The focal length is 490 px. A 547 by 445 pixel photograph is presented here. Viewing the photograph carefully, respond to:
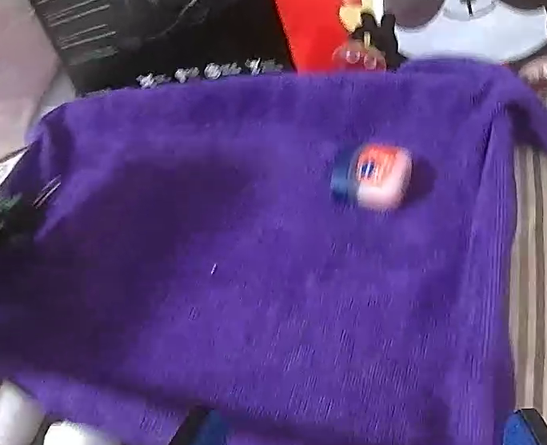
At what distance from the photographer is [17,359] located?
21.3 centimetres

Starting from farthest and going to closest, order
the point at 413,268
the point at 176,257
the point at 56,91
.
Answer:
the point at 56,91 > the point at 176,257 > the point at 413,268

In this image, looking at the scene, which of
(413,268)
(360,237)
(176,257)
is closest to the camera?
(413,268)

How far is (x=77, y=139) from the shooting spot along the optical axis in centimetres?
36.0

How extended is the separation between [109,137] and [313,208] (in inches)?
7.26

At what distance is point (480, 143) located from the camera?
225 millimetres

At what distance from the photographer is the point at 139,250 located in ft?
0.908

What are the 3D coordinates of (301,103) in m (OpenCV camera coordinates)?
(0.015, -0.070, 0.284)

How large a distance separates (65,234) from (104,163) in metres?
0.063

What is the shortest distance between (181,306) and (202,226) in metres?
0.051

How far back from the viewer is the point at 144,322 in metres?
0.241

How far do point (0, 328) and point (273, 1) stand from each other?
0.267 metres

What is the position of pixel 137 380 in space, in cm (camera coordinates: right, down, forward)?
(-6.6, 7.2, 21.9)

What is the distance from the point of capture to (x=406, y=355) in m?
0.185

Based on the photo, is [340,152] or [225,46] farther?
[225,46]

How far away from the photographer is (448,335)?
184mm

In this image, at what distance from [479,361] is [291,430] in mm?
79

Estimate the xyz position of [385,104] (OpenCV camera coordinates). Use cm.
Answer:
(5.9, -6.6, 26.1)

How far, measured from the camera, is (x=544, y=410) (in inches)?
6.15

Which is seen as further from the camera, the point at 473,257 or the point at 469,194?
the point at 469,194

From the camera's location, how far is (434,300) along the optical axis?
0.197 meters

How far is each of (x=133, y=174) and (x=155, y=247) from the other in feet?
0.250

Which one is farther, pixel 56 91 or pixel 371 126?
pixel 56 91
